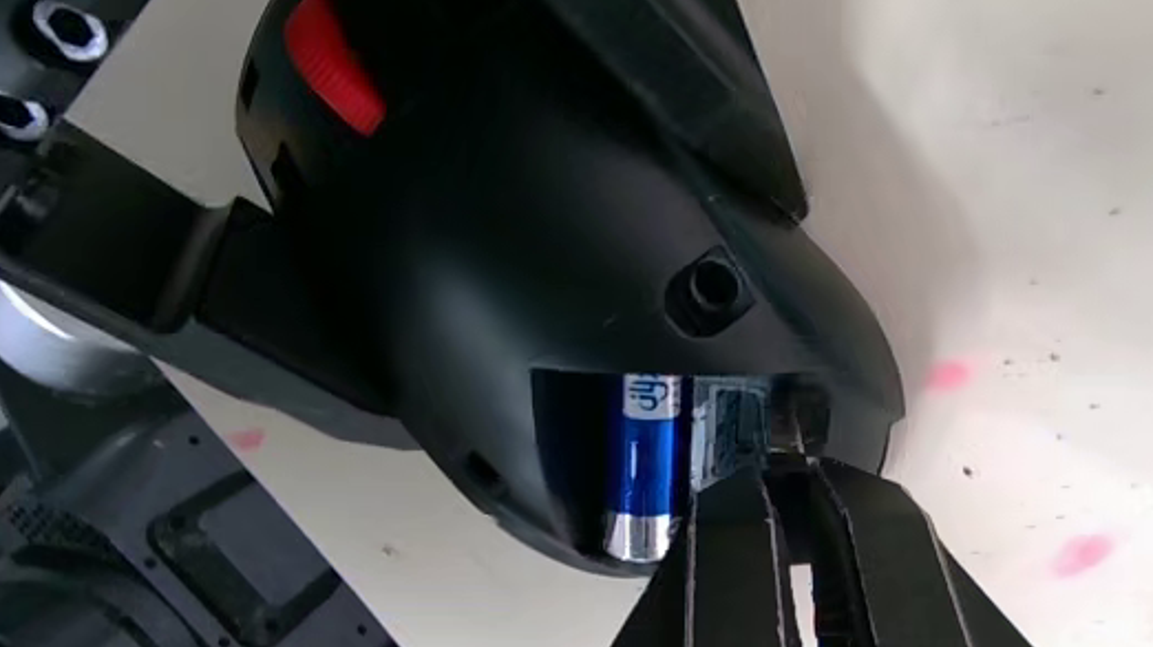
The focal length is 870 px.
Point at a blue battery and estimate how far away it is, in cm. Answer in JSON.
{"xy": [648, 433], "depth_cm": 11.9}
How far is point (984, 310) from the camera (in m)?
0.125
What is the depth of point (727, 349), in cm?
10.5
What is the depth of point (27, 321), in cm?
31.7
